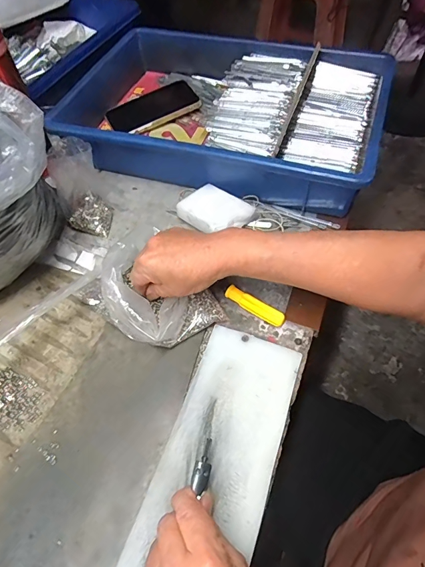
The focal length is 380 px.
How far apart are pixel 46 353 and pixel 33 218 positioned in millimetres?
140

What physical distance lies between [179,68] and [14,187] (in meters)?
0.48

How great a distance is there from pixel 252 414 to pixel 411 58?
205.1cm

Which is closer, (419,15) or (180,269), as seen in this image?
(180,269)

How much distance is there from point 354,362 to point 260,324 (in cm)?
73.8

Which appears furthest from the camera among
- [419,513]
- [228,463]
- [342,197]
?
[342,197]

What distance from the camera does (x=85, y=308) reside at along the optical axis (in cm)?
42.4

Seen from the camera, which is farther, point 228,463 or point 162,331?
point 162,331

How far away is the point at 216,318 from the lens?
40.0 centimetres

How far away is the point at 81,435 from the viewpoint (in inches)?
13.76

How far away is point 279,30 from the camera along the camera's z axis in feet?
4.98

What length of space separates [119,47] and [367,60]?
1.286 feet

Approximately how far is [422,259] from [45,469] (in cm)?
36.5

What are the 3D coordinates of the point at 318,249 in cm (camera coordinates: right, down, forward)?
(9.2, -2.9, 33.1)

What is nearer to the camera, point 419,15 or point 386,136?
point 386,136

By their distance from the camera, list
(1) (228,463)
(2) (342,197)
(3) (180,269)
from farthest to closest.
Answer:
(2) (342,197) > (3) (180,269) > (1) (228,463)

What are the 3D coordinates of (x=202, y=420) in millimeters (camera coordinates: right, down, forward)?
(-9, 124, 345)

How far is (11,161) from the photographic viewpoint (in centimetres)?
32.3

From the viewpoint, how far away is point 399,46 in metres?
1.75

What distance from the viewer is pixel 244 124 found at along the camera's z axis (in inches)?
21.21

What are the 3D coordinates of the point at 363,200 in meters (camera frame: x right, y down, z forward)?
(0.535, -0.295, 1.346)

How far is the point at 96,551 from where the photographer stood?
11.73 inches

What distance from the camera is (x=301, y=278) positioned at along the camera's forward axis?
34.1 cm
